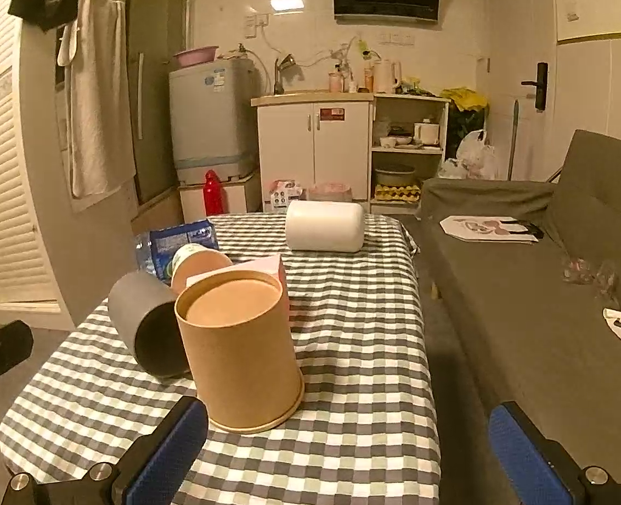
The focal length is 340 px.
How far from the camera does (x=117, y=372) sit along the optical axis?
26.7cm

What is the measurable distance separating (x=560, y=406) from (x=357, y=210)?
453mm

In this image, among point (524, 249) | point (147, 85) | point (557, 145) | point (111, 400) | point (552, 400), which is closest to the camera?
point (111, 400)

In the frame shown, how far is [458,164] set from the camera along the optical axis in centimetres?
195.8

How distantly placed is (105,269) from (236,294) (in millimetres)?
1476

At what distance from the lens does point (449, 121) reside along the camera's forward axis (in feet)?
6.445

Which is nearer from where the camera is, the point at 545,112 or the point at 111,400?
the point at 111,400

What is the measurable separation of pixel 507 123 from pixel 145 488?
2.140m

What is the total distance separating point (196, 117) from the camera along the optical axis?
191.3 centimetres

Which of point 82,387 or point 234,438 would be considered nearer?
point 234,438

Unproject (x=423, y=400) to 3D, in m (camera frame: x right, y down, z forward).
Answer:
(0.083, 0.109, 0.224)

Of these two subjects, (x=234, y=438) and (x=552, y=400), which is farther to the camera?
(x=552, y=400)

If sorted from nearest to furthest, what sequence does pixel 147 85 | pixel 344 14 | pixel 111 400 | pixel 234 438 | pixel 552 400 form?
pixel 234 438 → pixel 111 400 → pixel 552 400 → pixel 147 85 → pixel 344 14

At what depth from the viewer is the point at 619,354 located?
1.508 feet

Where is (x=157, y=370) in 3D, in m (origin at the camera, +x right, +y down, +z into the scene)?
(-0.133, 0.094, 0.254)

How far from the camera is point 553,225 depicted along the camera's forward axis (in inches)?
39.78

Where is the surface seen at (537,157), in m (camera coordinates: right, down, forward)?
(1.080, -0.511, 1.341)

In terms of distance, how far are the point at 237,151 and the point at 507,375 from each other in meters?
1.904

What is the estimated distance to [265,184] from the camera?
7.183 feet

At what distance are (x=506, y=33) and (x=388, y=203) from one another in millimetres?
1408

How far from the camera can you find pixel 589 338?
20.57 inches

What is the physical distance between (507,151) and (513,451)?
6.677ft

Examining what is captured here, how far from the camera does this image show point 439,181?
1.188m
